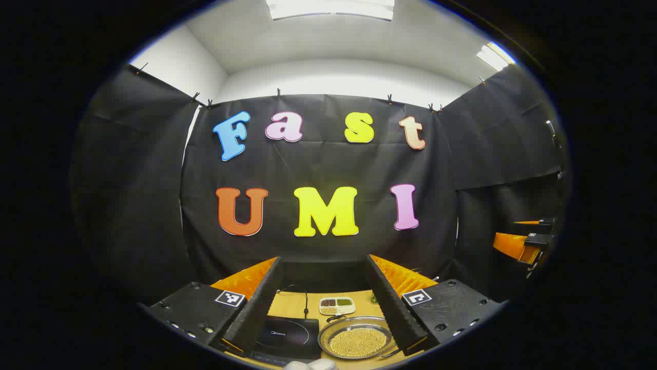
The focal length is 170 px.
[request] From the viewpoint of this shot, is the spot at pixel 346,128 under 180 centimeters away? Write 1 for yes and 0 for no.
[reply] 1
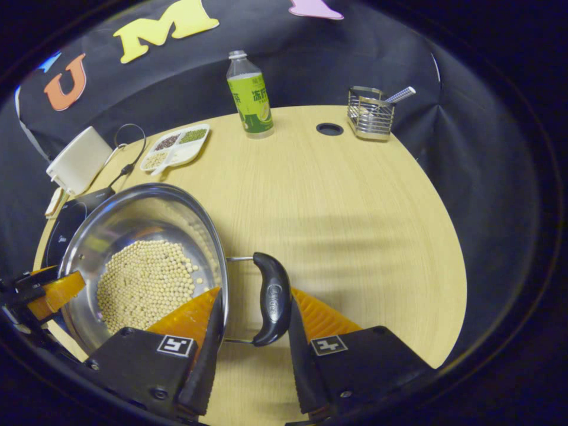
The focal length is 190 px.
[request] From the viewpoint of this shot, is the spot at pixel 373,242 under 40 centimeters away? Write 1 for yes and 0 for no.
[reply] 1
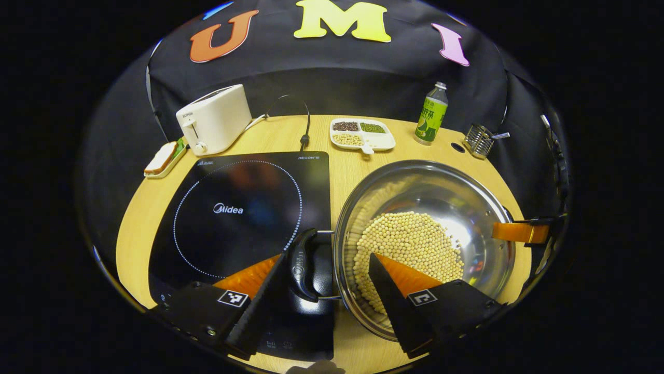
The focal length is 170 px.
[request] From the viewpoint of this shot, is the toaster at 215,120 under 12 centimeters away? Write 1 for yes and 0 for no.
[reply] 0
